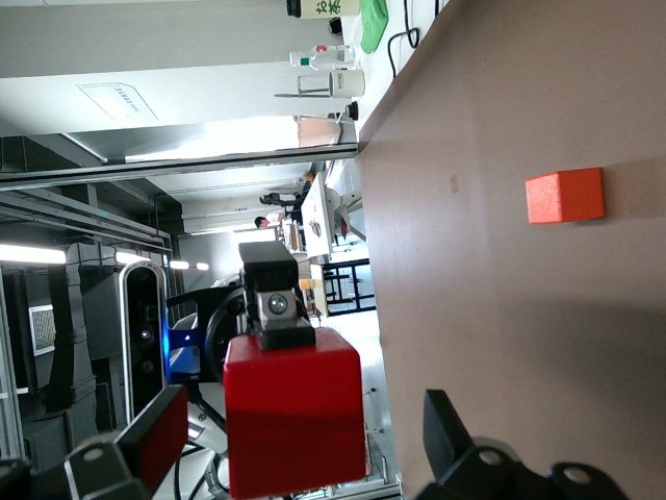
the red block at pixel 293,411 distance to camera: 14.4 centimetres
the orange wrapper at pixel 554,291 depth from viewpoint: no orange wrapper in view
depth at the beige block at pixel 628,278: not in frame
